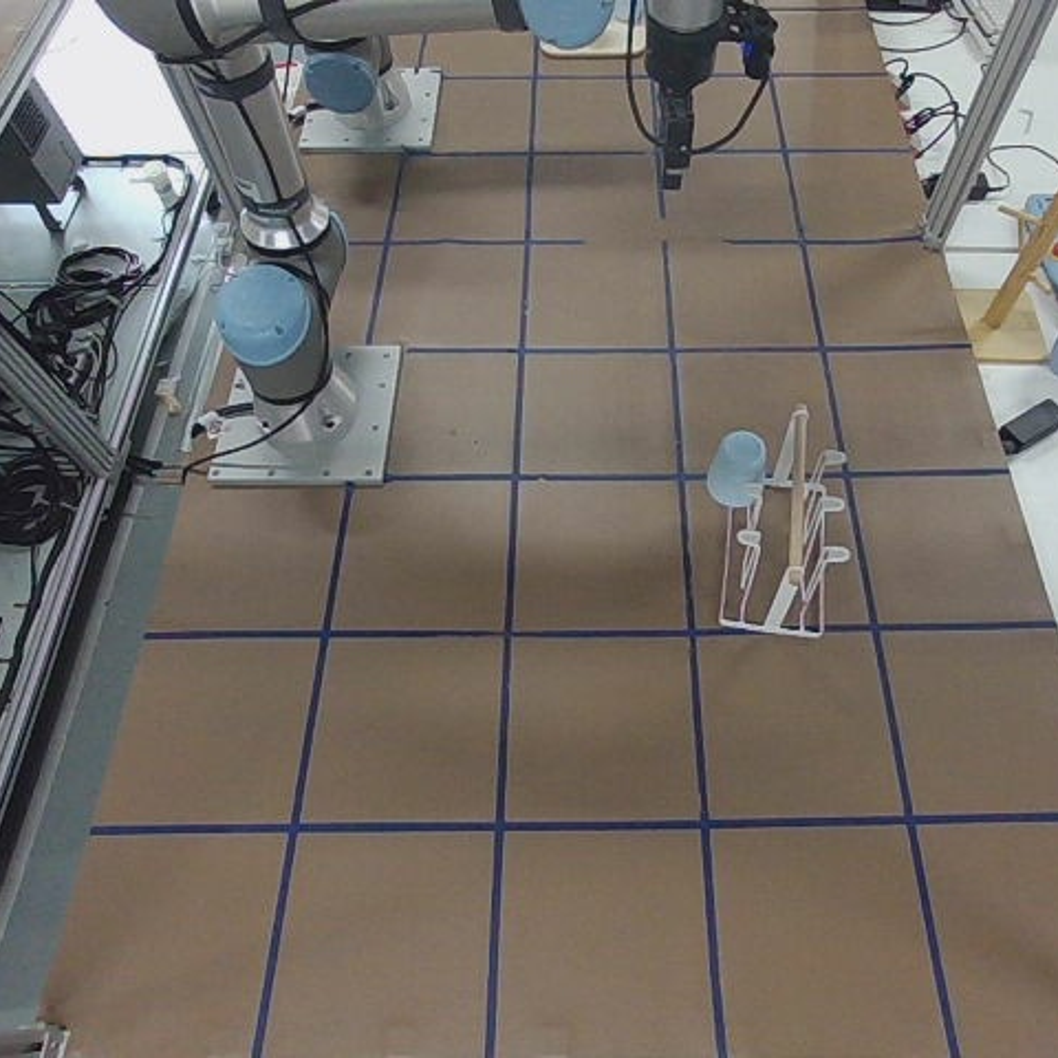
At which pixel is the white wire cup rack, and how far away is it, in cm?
(774, 543), 111.6 cm
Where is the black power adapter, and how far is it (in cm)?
(1048, 415), 130.0 cm
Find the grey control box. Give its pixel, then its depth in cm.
(36, 159), 219.6 cm
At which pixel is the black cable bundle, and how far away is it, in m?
(25, 499), 1.994 m
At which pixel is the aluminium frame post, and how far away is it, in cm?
(990, 120), 119.3 cm
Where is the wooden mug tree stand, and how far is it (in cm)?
(1010, 320), 140.0 cm
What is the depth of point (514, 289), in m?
1.364
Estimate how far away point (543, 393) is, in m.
1.256
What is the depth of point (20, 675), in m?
1.716
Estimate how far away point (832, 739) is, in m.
0.993
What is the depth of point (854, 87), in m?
1.636
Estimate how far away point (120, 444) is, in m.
2.024
